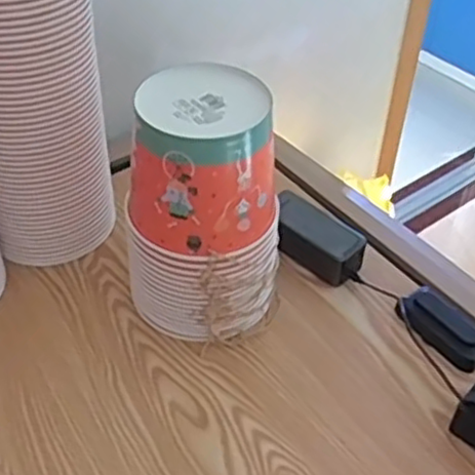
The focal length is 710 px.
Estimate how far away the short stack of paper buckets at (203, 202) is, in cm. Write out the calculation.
Endpoints: (198, 63), (205, 341)
True size: about 29.0 cm
Apparent size = sqrt((205 - 198)^2 + (341 - 63)^2) = 278 px
Distance from the camera = focal length * true size / apparent size = 710 * 29.0 / 278 = 74.1 cm
